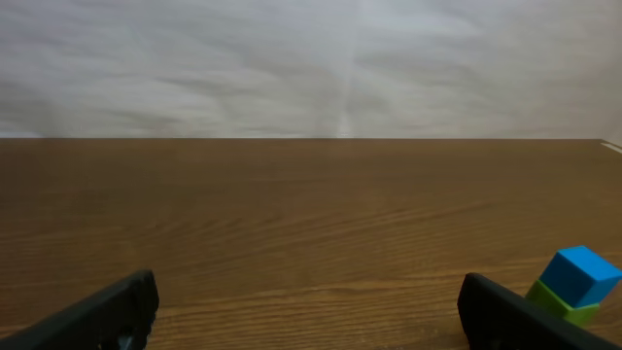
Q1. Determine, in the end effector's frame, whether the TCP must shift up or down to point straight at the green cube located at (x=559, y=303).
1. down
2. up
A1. 1. down

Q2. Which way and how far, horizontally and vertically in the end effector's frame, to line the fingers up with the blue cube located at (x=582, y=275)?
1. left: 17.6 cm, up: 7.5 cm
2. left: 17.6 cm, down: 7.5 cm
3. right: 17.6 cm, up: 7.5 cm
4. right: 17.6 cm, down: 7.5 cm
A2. 4. right: 17.6 cm, down: 7.5 cm

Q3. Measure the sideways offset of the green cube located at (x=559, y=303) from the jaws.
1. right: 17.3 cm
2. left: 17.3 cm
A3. 1. right: 17.3 cm

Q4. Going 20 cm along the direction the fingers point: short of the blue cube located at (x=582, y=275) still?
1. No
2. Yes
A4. 1. No

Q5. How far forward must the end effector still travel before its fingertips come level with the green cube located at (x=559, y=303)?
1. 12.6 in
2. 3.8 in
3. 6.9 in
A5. 2. 3.8 in

